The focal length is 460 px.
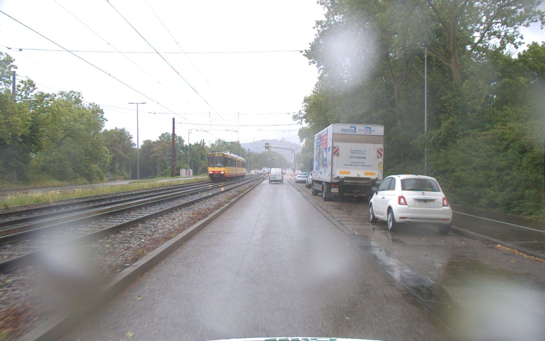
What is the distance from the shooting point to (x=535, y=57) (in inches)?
1000

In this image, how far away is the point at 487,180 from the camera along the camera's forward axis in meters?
17.6

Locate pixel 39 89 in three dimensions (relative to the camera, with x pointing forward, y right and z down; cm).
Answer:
(5298, -2745, -865)

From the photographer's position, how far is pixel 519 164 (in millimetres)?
16043

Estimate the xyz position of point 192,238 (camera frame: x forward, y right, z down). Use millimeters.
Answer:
(10255, -1900, 1502)

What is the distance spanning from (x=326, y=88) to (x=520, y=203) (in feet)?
146

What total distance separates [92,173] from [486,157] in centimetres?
7087

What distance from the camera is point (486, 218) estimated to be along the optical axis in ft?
48.9

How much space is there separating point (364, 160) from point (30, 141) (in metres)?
42.9

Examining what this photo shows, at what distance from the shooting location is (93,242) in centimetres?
917

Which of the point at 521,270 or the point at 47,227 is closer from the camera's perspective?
the point at 521,270

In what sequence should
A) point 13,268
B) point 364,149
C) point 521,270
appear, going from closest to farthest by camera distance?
point 13,268 → point 521,270 → point 364,149

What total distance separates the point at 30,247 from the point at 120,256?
237cm

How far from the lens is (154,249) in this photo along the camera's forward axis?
8.05 meters

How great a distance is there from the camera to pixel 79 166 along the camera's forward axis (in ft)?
239

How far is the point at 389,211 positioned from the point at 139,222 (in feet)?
22.2

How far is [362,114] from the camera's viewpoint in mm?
36204

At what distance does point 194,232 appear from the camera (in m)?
10.8

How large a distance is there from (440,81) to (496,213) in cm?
1996

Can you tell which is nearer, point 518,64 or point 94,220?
point 94,220

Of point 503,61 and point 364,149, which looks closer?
point 364,149

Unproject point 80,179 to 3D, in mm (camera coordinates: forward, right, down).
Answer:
(70018, -30064, 1713)

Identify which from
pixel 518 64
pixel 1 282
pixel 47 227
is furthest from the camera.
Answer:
pixel 518 64
